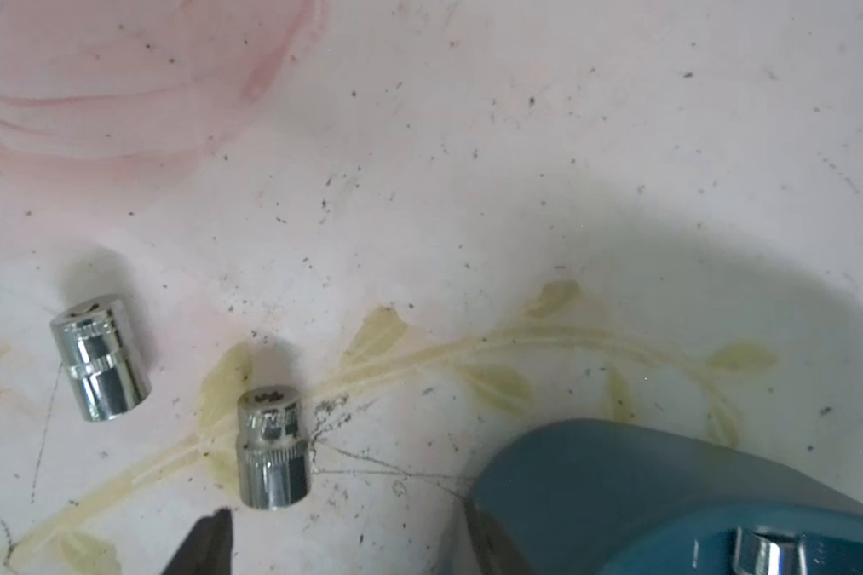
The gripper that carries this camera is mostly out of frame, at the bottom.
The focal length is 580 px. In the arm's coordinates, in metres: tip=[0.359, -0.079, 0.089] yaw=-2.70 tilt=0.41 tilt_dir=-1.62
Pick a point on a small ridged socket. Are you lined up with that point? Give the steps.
Small ridged socket: at (275, 470)
Spot straight below the gripper: (300, 396)
Offset right in the picture ≈ -0.007 m
Offset up in the picture ≈ -0.015 m
Picture right, in the arm's axes = (cos(yaw), sin(yaw)) = (cos(-2.70), sin(-2.70)) = (-0.904, -0.427)
Picture up, in the arm's axes = (-sin(yaw), cos(yaw)) = (0.427, -0.904)
Move = offset right × picture right + offset up × picture up = -0.007 × (-0.904, -0.427) + (-0.015) × (0.427, -0.904) = (0.000, 0.017) m
New position = tip + move = (0.359, -0.079) + (0.000, 0.017) = (0.359, -0.062) m
Distance to move = √(0.000² + 0.017²) = 0.017 m
Lined up (within 0.02 m)? 0.017 < 0.02, so yes
